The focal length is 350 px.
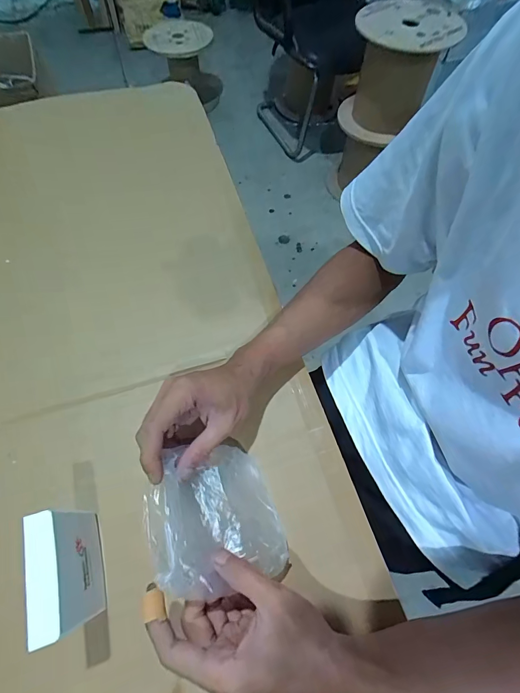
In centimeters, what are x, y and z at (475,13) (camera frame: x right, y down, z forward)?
(79.0, -121.7, 127.8)

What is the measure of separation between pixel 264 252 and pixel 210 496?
1.30m

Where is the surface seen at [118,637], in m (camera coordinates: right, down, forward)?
(-0.125, 0.259, 0.306)

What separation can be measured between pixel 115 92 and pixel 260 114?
1.51 m

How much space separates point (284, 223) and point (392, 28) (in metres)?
0.73

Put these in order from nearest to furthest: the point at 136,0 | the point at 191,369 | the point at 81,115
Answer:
the point at 191,369
the point at 81,115
the point at 136,0

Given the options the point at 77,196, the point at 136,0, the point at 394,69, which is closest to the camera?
the point at 77,196

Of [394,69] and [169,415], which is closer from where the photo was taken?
[169,415]

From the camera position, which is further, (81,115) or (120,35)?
(120,35)

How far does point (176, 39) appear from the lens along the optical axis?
1.72 metres

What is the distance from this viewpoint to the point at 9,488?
368 mm

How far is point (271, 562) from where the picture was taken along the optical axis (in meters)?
0.30

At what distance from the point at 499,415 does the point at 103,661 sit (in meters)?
0.40

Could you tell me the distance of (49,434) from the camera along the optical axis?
1.286 ft

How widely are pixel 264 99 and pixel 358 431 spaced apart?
2176mm

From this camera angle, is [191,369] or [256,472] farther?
[191,369]

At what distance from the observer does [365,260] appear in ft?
1.38

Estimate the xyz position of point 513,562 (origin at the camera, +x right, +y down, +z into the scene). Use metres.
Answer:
(0.256, 0.218, 0.349)

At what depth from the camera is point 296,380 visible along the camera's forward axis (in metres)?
0.41

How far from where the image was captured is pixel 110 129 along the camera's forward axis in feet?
2.60

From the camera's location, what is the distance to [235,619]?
11.44 inches

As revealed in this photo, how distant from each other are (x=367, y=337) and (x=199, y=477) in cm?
28.5

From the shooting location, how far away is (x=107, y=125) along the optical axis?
30.66 inches
